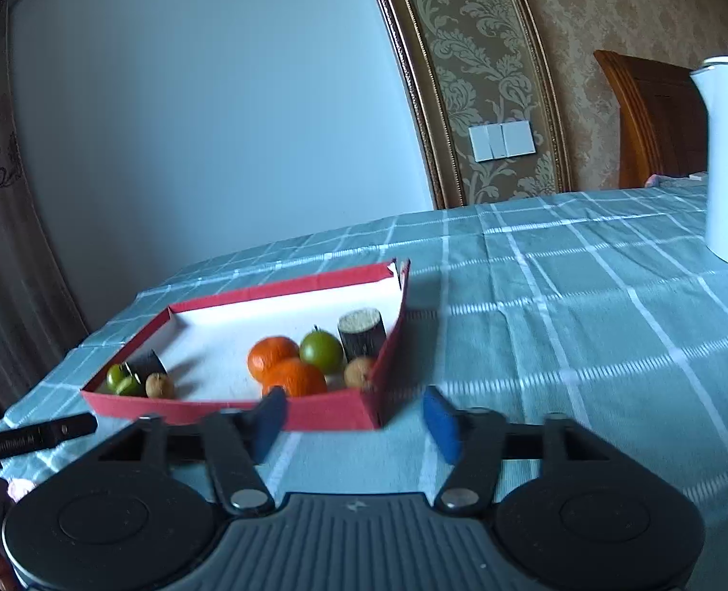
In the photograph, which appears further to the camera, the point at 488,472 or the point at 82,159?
the point at 82,159

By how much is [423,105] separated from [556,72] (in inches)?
17.40

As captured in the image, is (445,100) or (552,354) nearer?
(552,354)

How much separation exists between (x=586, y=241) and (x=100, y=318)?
1329 mm

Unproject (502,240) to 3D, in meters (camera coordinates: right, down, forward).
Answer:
(0.179, -0.072, 0.437)

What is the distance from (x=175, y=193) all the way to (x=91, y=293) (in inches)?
19.14

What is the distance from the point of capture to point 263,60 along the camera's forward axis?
0.750 meters

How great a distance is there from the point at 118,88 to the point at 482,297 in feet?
3.617

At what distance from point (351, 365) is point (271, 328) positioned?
158 millimetres

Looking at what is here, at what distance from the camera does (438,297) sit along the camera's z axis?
341 millimetres

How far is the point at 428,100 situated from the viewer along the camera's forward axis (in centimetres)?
74.0

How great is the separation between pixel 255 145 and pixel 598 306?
849 mm

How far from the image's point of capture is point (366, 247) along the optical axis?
53.7cm

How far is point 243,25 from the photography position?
70.5cm

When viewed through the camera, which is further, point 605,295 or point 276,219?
point 276,219

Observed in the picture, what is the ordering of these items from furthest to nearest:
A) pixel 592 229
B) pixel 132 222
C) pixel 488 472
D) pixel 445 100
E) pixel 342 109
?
pixel 132 222
pixel 342 109
pixel 445 100
pixel 592 229
pixel 488 472

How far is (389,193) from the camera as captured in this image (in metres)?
0.902

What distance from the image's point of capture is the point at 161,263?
943 millimetres

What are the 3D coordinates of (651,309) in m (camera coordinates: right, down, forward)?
(0.237, 0.009, 0.226)

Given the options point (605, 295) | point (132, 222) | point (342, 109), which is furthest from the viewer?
point (132, 222)

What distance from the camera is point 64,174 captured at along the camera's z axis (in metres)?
0.800

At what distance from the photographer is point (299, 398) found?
203mm

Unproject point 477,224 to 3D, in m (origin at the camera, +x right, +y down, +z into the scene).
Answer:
(0.171, -0.108, 0.519)
